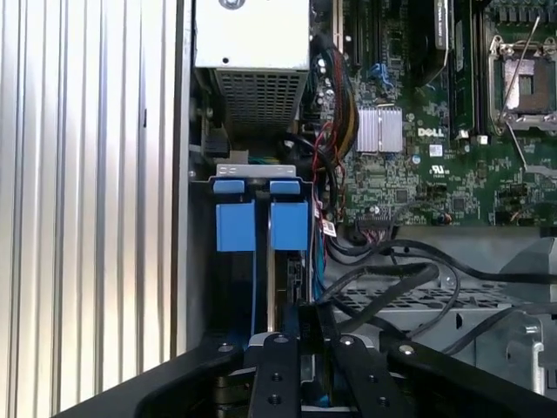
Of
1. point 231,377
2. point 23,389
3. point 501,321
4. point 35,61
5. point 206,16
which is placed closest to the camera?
point 231,377

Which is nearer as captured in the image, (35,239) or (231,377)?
(231,377)

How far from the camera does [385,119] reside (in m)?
0.334

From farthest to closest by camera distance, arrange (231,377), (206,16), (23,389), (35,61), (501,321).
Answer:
(35,61) > (23,389) > (501,321) > (206,16) > (231,377)

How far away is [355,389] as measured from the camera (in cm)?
7.9

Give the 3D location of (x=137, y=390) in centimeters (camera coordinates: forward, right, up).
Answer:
(7.9, -3.3, -4.1)

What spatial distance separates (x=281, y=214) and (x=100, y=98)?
10.28 inches

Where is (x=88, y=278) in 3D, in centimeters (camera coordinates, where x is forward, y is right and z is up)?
(32.7, -18.1, -6.2)

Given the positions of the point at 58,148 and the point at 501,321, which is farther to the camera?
the point at 58,148

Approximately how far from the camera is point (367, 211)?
0.336 metres

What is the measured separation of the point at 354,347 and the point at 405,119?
0.966 ft

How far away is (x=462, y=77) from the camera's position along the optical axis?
1.075 feet

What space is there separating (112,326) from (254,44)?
0.282 meters

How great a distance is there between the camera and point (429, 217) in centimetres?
34.1

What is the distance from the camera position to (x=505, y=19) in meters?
0.347

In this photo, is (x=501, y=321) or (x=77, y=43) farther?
(x=77, y=43)

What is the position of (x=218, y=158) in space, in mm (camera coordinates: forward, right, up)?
(212, -36, 34)

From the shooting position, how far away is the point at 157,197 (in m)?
0.339

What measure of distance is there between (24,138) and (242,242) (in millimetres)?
284

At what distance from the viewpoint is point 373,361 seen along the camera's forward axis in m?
0.092

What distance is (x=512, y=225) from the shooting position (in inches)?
13.51

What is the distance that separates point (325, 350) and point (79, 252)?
29.9 cm

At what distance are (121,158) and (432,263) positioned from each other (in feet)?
1.081
